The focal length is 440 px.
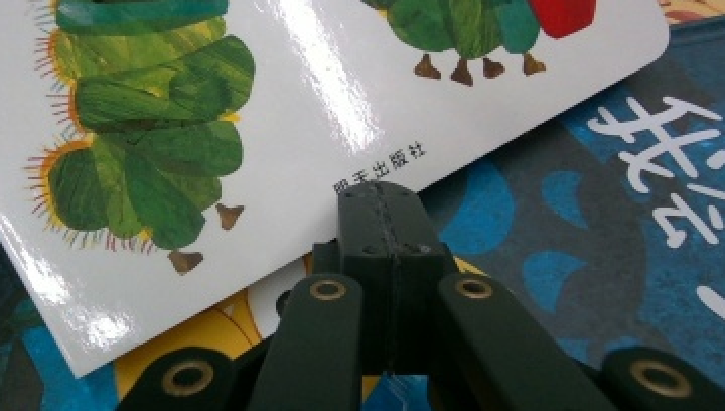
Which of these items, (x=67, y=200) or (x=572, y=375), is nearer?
(x=572, y=375)

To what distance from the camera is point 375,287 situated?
7.1 cm

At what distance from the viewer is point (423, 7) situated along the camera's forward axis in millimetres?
101

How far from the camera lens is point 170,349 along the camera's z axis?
0.094m

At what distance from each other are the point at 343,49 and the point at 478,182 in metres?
0.053

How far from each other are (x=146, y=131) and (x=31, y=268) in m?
0.034

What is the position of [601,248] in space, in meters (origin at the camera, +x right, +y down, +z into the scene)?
(0.058, 0.011, 0.111)

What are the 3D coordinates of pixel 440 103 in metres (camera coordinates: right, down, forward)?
(0.018, -0.023, 0.101)

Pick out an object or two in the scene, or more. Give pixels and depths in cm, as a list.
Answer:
- blue book (617, 214): 11.5 cm

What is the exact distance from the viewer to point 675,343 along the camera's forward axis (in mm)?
99

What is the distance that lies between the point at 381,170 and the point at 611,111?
7.9 cm

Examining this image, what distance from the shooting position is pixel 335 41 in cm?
9.5

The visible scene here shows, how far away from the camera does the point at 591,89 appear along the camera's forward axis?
119 millimetres

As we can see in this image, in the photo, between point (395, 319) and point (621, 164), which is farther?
point (621, 164)

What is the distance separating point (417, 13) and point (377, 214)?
0.165 ft

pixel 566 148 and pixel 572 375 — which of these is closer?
pixel 572 375

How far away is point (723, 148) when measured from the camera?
0.123m

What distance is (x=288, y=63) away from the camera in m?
0.093
